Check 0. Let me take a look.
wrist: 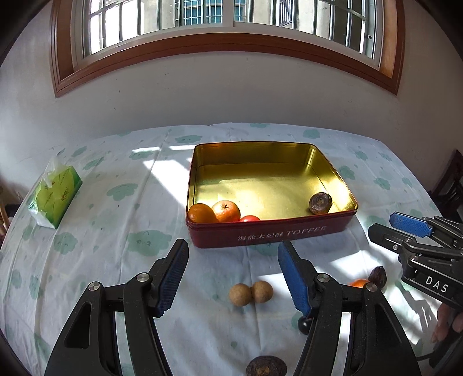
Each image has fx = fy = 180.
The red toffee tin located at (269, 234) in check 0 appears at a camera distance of 21 cm.
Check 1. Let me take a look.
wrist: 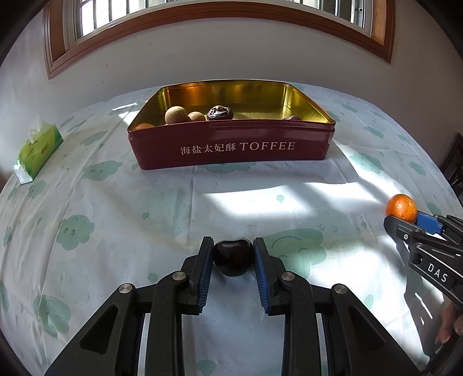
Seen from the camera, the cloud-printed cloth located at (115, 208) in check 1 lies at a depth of 15 cm.
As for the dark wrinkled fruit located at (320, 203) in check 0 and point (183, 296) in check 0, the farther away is the dark wrinkled fruit located at (320, 203) in check 0.
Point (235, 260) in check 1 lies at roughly 10 cm from the camera.
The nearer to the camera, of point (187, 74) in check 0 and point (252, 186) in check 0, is point (252, 186) in check 0.
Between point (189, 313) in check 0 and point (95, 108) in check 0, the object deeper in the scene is point (95, 108) in check 0.
